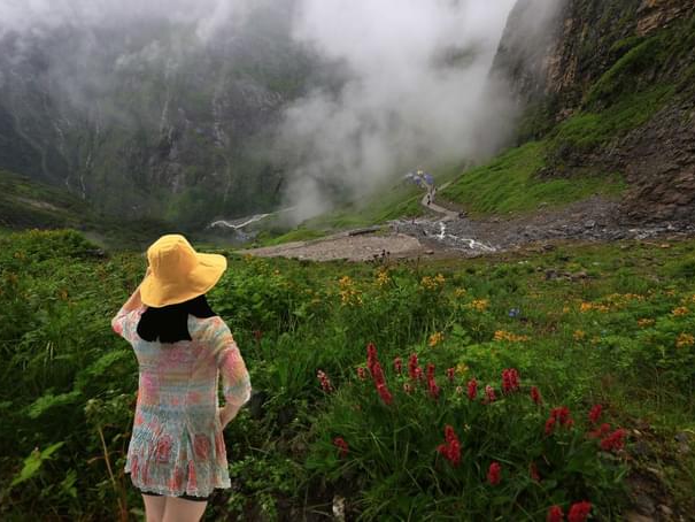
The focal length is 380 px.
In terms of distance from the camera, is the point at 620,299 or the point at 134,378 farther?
the point at 620,299

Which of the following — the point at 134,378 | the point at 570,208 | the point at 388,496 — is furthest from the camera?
the point at 570,208

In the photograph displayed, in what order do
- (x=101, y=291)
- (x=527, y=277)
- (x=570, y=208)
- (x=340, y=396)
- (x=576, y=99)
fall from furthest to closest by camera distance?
(x=576, y=99), (x=570, y=208), (x=527, y=277), (x=101, y=291), (x=340, y=396)

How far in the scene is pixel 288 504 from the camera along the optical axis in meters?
3.37

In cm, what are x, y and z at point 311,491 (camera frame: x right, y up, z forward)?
(-32, -206, 339)

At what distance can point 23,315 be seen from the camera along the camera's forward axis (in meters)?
5.00

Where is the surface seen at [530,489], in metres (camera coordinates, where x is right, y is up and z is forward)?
(1.25, -1.55, 2.58)

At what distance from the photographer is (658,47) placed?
44444 mm

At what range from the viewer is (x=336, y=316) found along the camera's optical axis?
6.03 m

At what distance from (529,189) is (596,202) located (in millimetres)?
15982

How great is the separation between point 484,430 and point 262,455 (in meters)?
2.29

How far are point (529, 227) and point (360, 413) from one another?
116 feet

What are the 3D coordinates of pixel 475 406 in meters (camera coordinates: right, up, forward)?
(1.00, -1.15, 2.98)

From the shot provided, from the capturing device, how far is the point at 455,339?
4673 mm

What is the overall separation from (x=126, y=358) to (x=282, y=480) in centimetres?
248

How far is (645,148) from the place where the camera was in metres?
32.8

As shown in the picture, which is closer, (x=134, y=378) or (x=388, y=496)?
(x=388, y=496)

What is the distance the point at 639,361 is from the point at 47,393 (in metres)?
6.90

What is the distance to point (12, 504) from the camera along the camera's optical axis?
133 inches

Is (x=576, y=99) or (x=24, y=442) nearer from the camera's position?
(x=24, y=442)

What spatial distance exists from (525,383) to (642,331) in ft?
9.26

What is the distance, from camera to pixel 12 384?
13.8 ft

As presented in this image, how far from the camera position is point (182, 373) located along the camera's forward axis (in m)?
2.88
